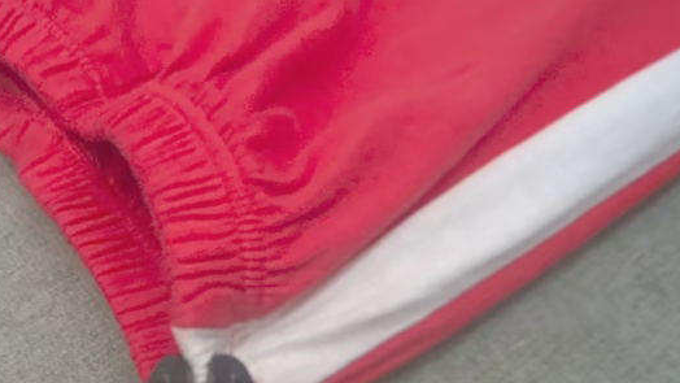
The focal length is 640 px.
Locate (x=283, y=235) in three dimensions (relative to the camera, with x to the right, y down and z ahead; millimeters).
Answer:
(-10, 8, 121)

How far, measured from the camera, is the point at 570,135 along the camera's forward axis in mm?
147

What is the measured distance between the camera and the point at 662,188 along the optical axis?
0.571 ft

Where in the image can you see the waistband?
(109, 156)

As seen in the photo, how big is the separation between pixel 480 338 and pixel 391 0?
8.4 cm

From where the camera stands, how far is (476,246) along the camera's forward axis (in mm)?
134

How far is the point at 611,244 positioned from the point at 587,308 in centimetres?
1.9

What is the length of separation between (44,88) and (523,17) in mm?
111

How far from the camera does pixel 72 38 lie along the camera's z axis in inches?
6.10

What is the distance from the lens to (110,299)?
129 mm

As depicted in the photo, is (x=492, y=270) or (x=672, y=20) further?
(x=672, y=20)

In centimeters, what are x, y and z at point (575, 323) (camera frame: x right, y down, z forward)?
(5.2, 3.0, 15.0)

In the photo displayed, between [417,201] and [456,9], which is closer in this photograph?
[417,201]

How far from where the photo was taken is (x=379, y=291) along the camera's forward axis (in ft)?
0.416

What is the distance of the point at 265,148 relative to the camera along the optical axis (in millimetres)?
134

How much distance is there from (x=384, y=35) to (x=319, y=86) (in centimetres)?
2.3

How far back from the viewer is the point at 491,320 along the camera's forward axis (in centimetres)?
14.8
